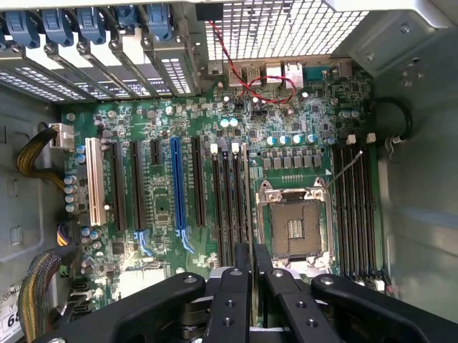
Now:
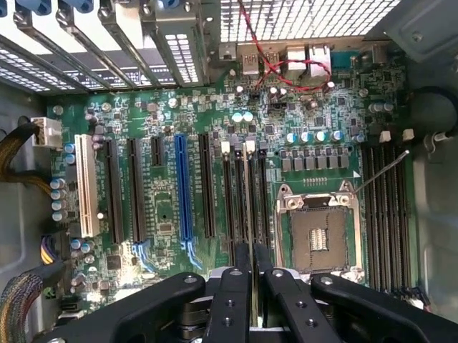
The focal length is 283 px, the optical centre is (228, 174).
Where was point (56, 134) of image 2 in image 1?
[70, 137]
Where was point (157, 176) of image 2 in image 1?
[155, 173]
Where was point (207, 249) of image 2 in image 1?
[199, 236]
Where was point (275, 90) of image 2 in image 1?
[257, 99]
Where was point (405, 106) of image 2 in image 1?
[370, 113]
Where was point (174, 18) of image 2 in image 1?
[168, 48]
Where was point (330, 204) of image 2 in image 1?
[306, 197]
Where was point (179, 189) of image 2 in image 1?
[174, 185]
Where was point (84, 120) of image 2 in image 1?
[93, 125]
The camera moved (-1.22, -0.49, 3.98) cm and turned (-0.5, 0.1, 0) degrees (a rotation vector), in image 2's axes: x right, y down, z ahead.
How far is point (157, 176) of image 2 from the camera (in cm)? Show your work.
Same point in image 1: (155, 173)
Lens distortion: small
Without the rotation = (155, 173) rotated by (0.5, -0.1, 0) degrees = (154, 171)
Shift in y = 171 − 176 = -5 px, too small to triangulate
Estimated depth ≈ 25.0 cm
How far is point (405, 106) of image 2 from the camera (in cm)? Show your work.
Same point in image 1: (370, 113)
Lens distortion: small
Without the rotation = (370, 113) rotated by (0.5, -0.1, 0) degrees = (370, 110)
Shift in x = 370 − 405 = -35 px
Pixels from centre = 370 − 228 = 142 px
Depth = (focal length × move right − pixels from centre × move ahead) / shift = (283 × (-1.22) − 142 × 3.98) / (-35) = (-345.26 − 565.16) / (-35) = -910.42 / (-35) = 26.0 cm
